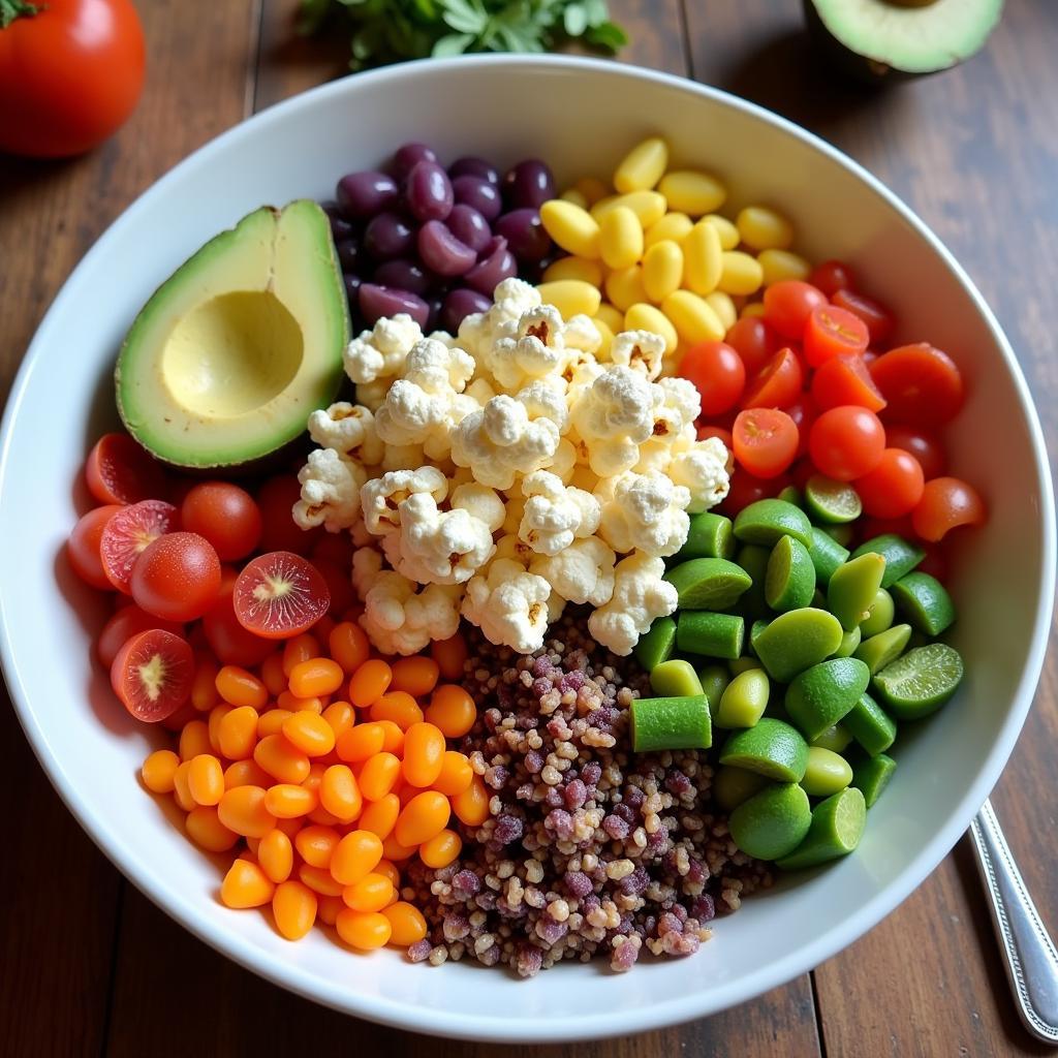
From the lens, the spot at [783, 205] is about 0.48 m away.
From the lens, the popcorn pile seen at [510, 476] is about 0.41 m away.
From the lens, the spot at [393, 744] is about 0.41 m away.
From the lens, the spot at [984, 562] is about 0.44 m away.
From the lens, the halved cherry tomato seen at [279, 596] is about 0.42 m away.
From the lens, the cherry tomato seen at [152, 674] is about 0.42 m away.
